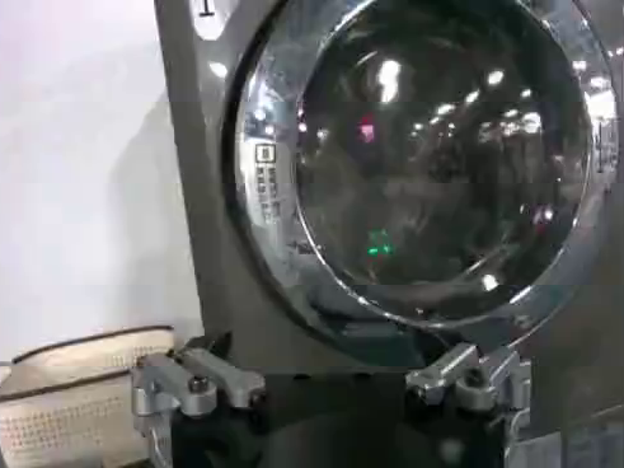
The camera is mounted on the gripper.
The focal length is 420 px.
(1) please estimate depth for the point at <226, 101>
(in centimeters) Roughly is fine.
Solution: Depth: 53 centimeters.
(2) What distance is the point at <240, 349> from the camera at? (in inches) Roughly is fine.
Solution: Somewhere near 23 inches.
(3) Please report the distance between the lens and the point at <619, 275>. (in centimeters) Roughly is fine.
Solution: Approximately 65 centimeters.
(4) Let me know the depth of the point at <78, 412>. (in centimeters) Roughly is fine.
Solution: Around 88 centimeters.
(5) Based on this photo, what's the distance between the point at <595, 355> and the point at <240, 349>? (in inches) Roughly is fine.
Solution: It's about 22 inches.
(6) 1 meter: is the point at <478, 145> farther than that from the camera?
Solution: no
